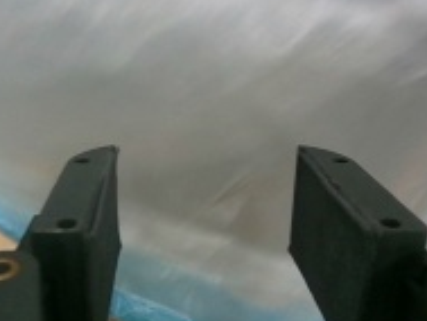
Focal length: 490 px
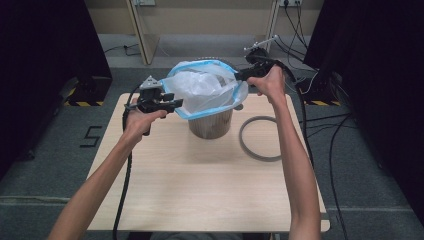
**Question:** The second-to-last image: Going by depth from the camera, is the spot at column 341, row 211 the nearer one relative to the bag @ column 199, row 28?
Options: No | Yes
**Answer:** Yes

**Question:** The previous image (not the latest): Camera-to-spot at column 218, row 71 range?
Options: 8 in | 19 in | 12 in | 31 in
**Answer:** 8 in

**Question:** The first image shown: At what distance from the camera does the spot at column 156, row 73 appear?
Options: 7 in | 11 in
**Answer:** 7 in

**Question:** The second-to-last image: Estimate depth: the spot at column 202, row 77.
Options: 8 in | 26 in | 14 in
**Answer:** 8 in

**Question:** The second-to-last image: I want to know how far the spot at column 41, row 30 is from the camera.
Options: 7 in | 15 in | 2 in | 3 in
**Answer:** 7 in

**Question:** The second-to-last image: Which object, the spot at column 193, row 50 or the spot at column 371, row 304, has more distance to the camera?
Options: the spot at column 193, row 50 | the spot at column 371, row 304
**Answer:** the spot at column 193, row 50

